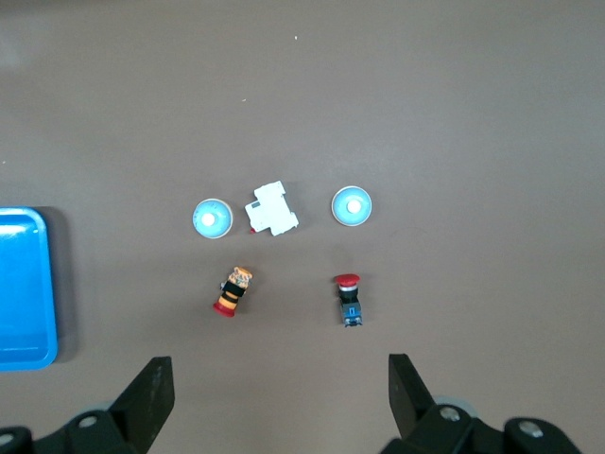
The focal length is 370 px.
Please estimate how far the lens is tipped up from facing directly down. 5 deg
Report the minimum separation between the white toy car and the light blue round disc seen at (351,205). 2.4 inches
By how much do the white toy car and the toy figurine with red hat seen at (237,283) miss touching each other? 2.5 inches
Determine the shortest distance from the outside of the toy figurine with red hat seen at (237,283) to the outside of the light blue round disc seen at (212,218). 2.1 inches
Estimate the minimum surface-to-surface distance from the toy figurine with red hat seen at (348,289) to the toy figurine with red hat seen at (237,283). 5.2 inches
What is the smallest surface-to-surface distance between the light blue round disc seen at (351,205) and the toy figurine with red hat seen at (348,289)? 3.0 inches
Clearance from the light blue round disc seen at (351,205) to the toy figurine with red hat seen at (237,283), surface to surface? 6.3 inches
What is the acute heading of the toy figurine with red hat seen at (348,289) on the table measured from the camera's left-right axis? 85 deg
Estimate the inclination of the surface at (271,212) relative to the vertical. 89 deg
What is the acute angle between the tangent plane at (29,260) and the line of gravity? 89 deg
